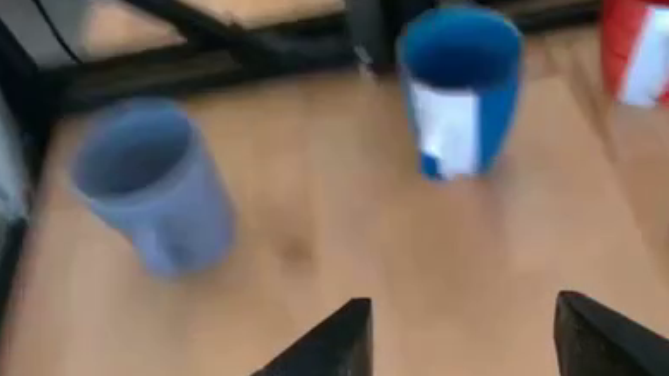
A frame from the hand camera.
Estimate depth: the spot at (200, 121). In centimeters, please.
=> 54.1 cm
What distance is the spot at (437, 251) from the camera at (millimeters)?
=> 404 mm
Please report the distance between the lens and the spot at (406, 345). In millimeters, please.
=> 364 mm
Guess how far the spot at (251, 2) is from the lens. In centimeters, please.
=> 63.5 cm
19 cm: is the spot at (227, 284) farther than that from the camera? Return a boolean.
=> true
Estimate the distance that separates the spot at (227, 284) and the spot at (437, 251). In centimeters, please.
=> 15.7 cm
